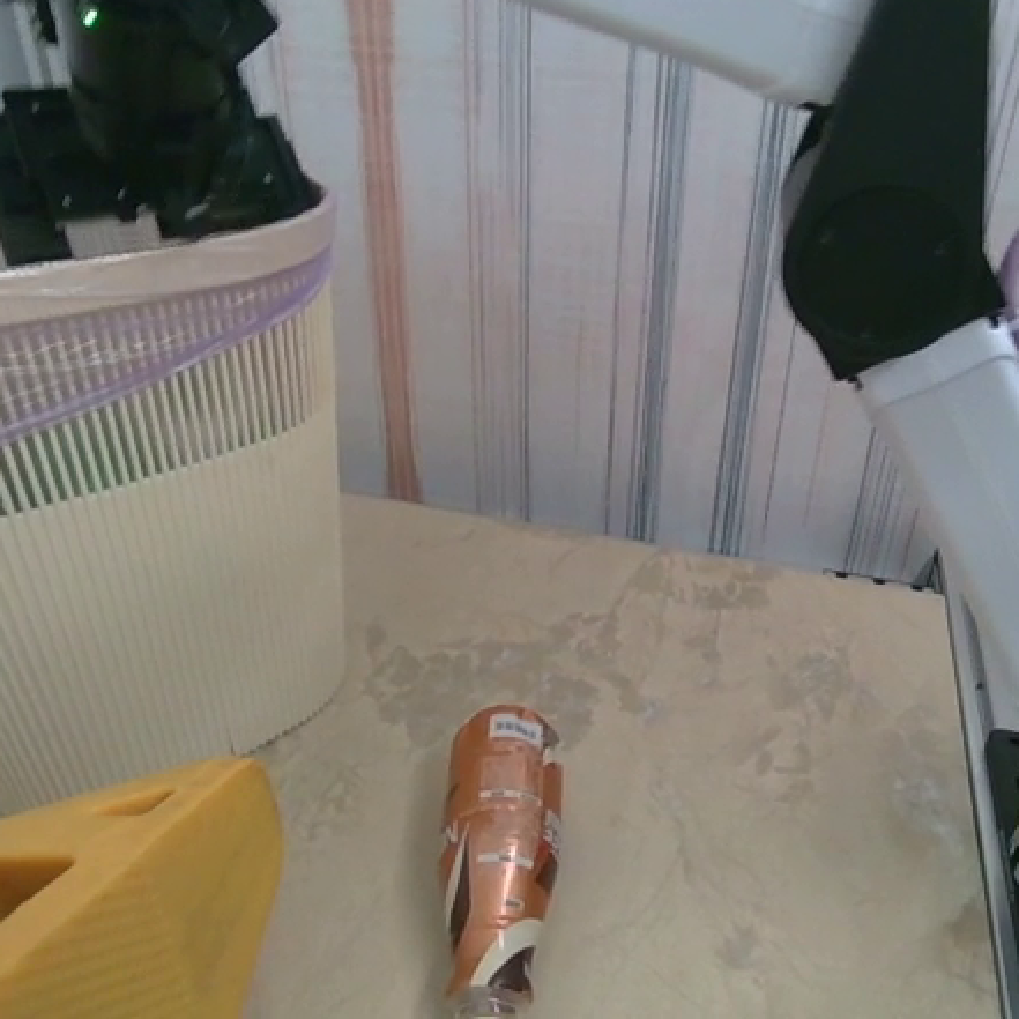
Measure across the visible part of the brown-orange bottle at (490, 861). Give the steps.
Physical size ≈ 5.5 cm
Opposite edges: (440, 857), (557, 867)
Size in the image = √((557 - 440)² + (867 - 857)²) = 117 px
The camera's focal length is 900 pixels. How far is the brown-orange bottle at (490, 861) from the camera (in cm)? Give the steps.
Depth = focal length · physical size / size in the image = 900 · 5.5 / 117 = 42.3 cm
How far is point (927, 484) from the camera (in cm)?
33.9
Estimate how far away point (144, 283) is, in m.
0.352
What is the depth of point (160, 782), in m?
0.086
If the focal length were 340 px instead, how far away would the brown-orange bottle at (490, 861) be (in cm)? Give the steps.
Depth = focal length · physical size / size in the image = 340 · 5.5 / 117 = 16.0 cm
